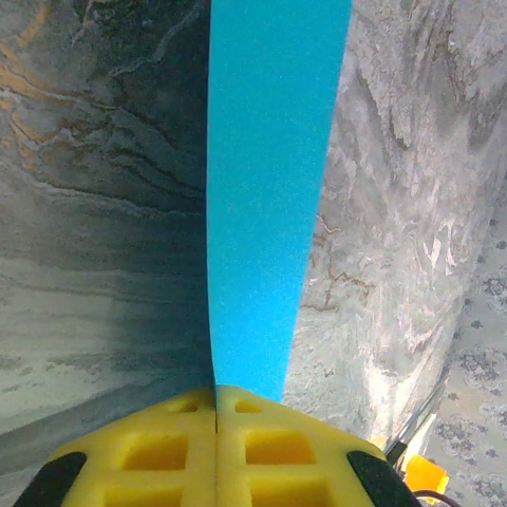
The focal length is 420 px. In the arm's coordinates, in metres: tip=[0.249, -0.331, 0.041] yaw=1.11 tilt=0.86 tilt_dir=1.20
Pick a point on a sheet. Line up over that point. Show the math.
Sheet: pixel (271, 190)
Spot straight below the gripper: (138, 363)
Error right in the image ≈ 0.050 m
Error up in the image ≈ 0.038 m
Image right, in the arm's axes = (cos(yaw), sin(yaw)) = (cos(1.11), sin(1.11)) = (0.445, 0.896)
Image up, in the arm's axes = (-sin(yaw), cos(yaw)) = (-0.896, 0.445)
Move = error right × image right + error up × image up = 0.050 × (0.445, 0.896) + 0.038 × (-0.896, 0.445) = (-0.012, 0.062) m
New position = tip + move = (0.249, -0.331) + (-0.012, 0.062) = (0.237, -0.269) m
Length of the move = √((-0.012)² + 0.062²) = 0.063 m
Lined up before moving (within 0.02 m)? 0.063 ≥ 0.02, so no
